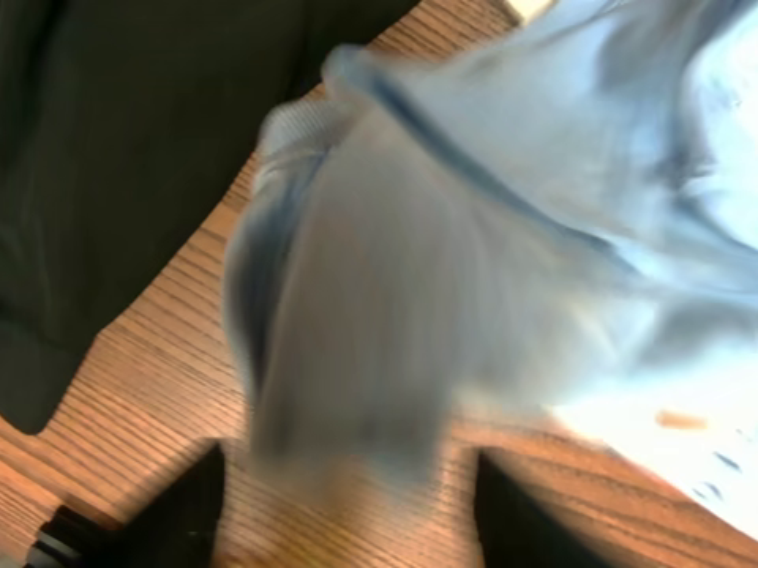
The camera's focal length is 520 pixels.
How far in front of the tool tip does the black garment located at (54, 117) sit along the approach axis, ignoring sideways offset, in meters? Approx. 0.154 m.
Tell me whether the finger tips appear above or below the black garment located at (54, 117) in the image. Below.
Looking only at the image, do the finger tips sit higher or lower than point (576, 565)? Higher.
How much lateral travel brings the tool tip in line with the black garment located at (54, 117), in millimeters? 126 mm left.
